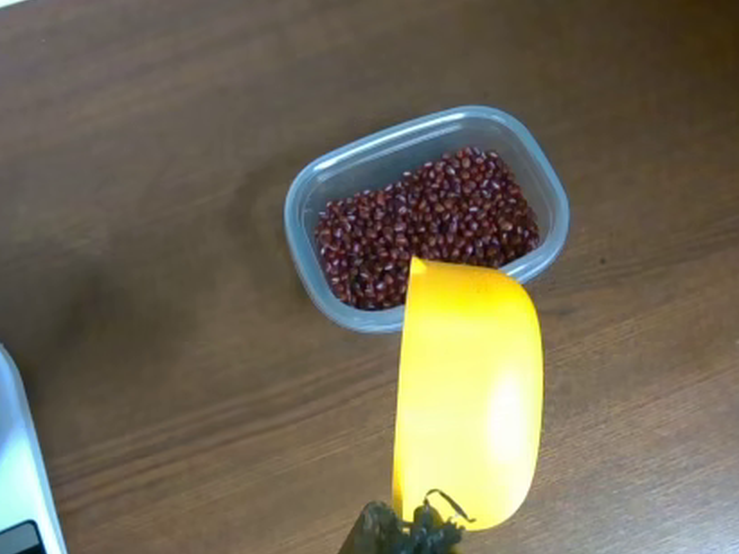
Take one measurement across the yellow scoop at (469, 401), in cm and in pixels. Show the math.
Actual span ≈ 4.4 cm
Endpoints: (462, 505), (480, 269)
Apparent span = √((480 - 462)² + (505 - 269)²) = 237 px
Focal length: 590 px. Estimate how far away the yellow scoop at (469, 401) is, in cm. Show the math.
Distance = focal length · actual span / apparent span = 590 · 4.4 / 237 = 11.0 cm
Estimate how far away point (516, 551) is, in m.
0.353
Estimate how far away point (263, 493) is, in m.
0.363
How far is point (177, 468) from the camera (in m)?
0.368
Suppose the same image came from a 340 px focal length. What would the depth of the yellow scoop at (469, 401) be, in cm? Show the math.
Distance = focal length · actual span / apparent span = 340 · 4.4 / 237 = 6.3 cm
